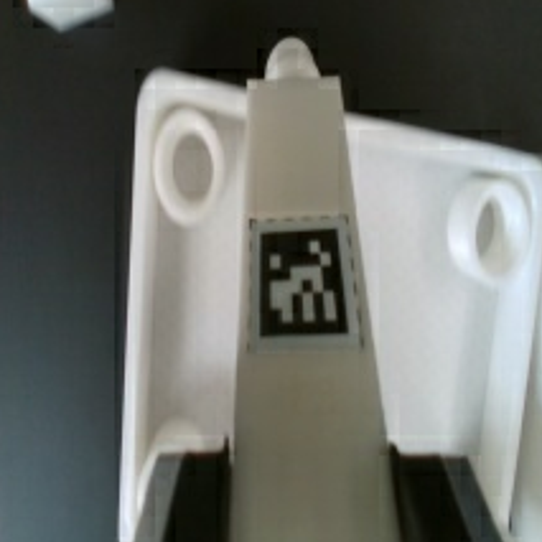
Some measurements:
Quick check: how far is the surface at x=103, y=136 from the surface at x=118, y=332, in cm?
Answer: 6.3 centimetres
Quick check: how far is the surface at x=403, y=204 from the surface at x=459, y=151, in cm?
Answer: 3.6 centimetres
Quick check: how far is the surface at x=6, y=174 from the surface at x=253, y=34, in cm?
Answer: 14.5 centimetres
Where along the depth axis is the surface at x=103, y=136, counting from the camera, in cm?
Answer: 23.0 centimetres
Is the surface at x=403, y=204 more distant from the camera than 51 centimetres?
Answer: No
